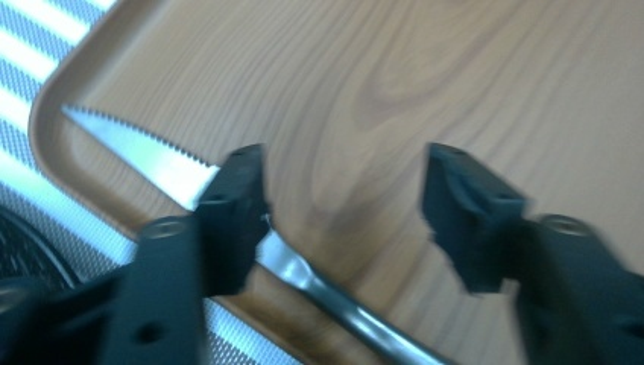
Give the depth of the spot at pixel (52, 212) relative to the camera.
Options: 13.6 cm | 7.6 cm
13.6 cm
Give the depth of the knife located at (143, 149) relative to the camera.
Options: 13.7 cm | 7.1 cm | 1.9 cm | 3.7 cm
13.7 cm
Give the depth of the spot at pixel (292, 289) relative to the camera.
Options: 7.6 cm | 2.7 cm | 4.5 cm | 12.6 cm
12.6 cm
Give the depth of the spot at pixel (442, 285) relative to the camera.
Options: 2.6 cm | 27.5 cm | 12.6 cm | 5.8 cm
12.6 cm
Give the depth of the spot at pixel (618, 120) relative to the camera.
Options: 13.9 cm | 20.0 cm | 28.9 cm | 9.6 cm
13.9 cm
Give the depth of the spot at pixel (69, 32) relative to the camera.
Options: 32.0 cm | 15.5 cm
15.5 cm
